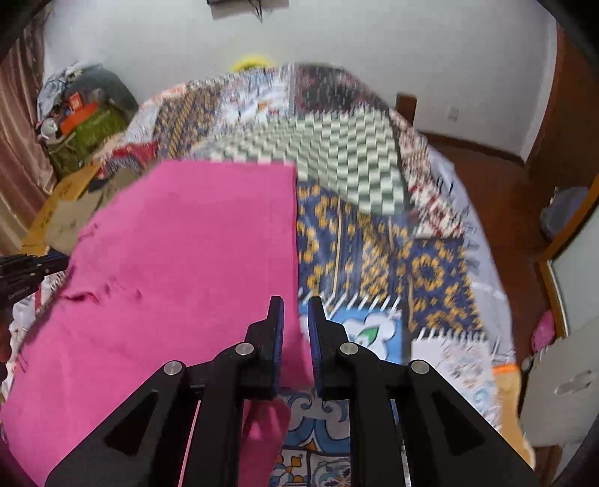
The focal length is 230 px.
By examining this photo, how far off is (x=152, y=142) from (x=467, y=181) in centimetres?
154.7

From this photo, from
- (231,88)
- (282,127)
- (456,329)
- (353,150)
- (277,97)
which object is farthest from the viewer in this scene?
(231,88)

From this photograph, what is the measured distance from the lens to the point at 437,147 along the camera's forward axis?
1.26m

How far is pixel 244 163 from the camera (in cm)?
24.9

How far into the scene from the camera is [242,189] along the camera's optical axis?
23.0 centimetres

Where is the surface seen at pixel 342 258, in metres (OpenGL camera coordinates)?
(0.047, -0.010, -0.216)

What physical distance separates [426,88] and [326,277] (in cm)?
149.6

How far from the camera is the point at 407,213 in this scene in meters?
0.25

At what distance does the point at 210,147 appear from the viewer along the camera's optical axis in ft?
0.95

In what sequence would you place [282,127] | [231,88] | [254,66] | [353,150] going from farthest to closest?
[254,66] > [231,88] > [282,127] > [353,150]

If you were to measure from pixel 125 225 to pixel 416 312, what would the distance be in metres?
0.31

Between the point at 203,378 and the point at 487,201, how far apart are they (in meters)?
1.52

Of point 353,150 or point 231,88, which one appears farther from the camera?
point 231,88

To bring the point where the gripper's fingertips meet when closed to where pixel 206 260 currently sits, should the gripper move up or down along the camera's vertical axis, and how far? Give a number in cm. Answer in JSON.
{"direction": "up", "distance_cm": 2.7}

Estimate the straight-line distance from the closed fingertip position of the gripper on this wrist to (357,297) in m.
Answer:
0.09

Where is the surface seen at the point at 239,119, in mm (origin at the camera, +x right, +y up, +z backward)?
(-105, 254, -398)

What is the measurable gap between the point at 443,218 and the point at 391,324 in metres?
0.15

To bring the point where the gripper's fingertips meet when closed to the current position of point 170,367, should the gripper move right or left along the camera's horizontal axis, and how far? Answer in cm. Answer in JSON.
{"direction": "left", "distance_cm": 4.3}

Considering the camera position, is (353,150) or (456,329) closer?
(456,329)

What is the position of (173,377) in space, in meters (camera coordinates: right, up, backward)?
(-0.038, -0.042, -0.060)

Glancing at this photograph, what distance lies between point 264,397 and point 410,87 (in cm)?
156.4

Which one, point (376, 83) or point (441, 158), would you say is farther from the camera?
point (376, 83)

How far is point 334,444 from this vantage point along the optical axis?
0.408 feet

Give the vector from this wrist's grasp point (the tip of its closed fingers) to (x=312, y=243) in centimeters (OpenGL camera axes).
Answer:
(1.8, 4.2, -9.5)

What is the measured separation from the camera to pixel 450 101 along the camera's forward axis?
39.86 inches

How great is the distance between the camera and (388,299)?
192mm

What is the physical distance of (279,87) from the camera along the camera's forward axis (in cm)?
40.8
